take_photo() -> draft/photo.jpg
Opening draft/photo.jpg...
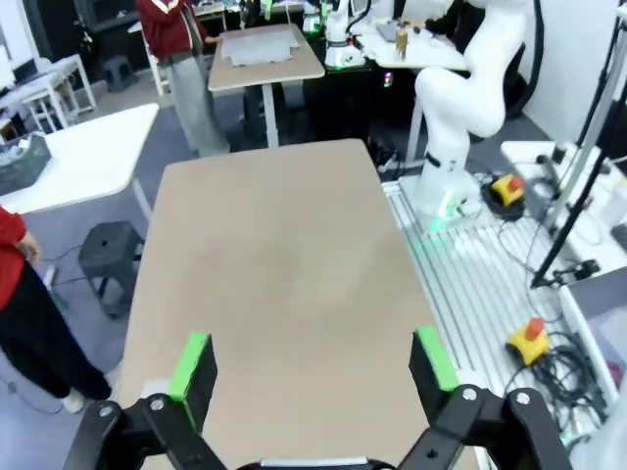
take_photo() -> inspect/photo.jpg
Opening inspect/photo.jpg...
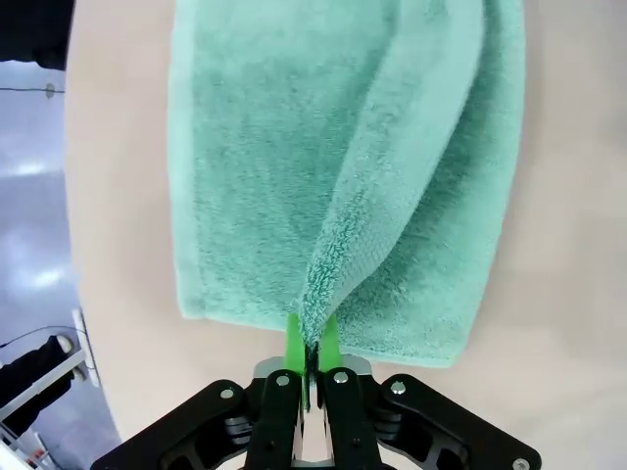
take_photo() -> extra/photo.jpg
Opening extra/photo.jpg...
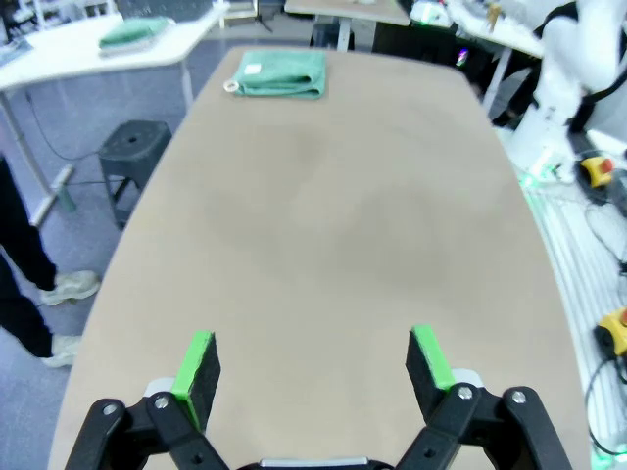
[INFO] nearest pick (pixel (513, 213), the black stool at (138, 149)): pixel (513, 213)
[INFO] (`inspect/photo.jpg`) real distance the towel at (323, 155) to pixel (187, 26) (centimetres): 12.5
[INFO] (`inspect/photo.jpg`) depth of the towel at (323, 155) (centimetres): 18.9
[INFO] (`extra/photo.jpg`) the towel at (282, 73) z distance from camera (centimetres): 65.1
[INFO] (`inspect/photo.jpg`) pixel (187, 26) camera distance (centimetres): 18.7
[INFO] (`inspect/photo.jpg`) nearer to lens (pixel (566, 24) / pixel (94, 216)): pixel (566, 24)
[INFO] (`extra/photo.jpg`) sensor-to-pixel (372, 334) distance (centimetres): 36.4
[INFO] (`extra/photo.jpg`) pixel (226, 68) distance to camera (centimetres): 72.2
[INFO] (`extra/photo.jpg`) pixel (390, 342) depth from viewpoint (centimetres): 35.8
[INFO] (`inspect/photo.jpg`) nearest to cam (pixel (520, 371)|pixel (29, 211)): pixel (520, 371)
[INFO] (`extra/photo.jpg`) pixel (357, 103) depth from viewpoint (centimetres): 64.6
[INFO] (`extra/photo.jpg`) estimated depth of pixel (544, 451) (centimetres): 6.3
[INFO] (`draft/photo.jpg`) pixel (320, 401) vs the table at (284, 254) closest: pixel (320, 401)
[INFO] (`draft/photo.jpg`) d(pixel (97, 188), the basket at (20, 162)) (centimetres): 43.0
